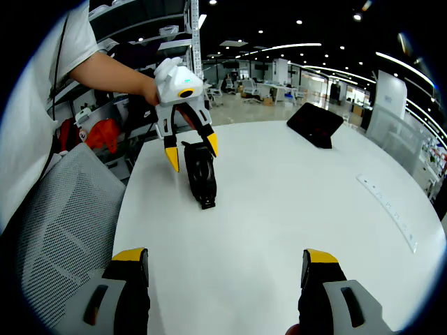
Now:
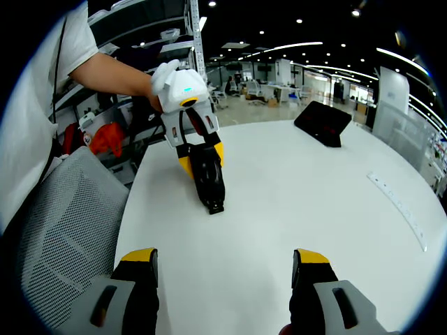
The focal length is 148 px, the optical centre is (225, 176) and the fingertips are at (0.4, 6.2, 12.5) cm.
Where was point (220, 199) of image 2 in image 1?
[212, 195]
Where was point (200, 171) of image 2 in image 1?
[194, 168]
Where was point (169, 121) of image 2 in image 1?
[163, 114]
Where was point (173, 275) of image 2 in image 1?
[166, 269]
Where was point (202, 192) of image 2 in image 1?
[195, 188]
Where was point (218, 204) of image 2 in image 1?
[210, 200]
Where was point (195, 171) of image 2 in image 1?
[189, 168]
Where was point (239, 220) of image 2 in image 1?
[230, 216]
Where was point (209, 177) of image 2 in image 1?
[202, 175]
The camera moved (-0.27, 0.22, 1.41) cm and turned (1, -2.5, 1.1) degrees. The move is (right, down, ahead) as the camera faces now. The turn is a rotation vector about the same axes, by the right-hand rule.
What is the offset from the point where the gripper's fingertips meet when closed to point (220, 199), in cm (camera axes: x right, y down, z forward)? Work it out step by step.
Same point in image 1: (212, 195)
Lens distortion: small
Without the rotation = (212, 195) rotated by (-1, 2.5, -1.1) degrees = (219, 198)
Disparity in x = 219 − 220 = -1 px, too small to triangulate
Estimated depth ≈ 23.8 cm
Right of the camera = (x − centre x) × depth ÷ focal length = (220 − 225) × 23.8 ÷ 148 = -0.8 cm
Down from the camera = (y − centre y) × depth ÷ focal length = (199 − 176) × 23.8 ÷ 148 = 3.7 cm
From the fingertips = (right, down, depth) − fingertips = (-0.8, 3.7, 23.8) − (0.4, 6.2, 12.5) = (-1.2, -2.5, 11.3) cm
Between the fingers? no
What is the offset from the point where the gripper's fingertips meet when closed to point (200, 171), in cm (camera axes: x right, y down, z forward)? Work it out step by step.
Same point in image 1: (194, 168)
Lens distortion: small
Without the rotation = (194, 168) rotated by (-1, 2.5, -1.1) degrees = (201, 171)
Disparity in x = 201 − 200 = 1 px, too small to triangulate
Estimated depth ≈ 23.0 cm
Right of the camera = (x − centre x) × depth ÷ focal length = (200 − 225) × 23.0 ÷ 148 = -3.9 cm
Down from the camera = (y − centre y) × depth ÷ focal length = (171 − 176) × 23.0 ÷ 148 = -0.8 cm
From the fingertips = (right, down, depth) − fingertips = (-3.9, -0.8, 23.0) − (0.4, 6.2, 12.5) = (-4.3, -7.0, 10.5) cm
Between the fingers? no
